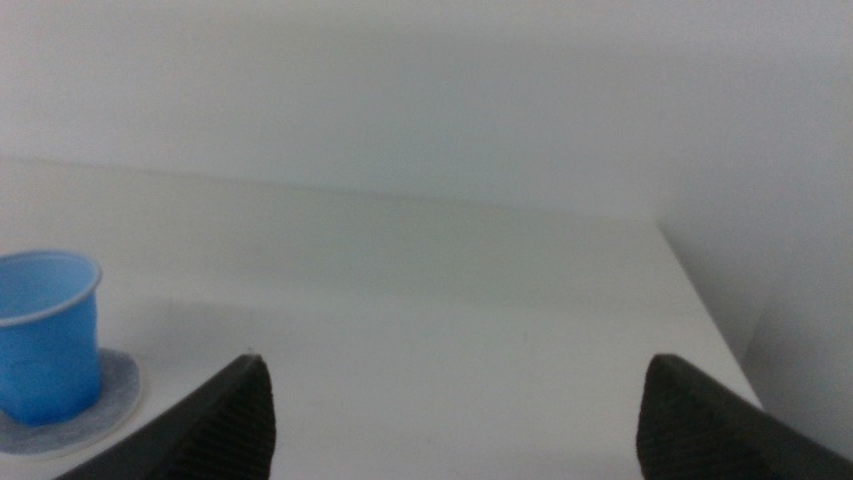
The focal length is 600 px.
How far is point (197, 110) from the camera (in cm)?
62.2
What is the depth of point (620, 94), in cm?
58.0
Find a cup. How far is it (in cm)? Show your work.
Location: (48, 278)
Edges: (50, 251), (50, 423)
Size in pixels = 423 − 251 = 172 px
Real size ≈ 9.4 cm
Depth = focal length × real size ÷ size in pixels = 600 × 9.4 ÷ 172 = 32.8 cm
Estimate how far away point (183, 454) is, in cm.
8.1
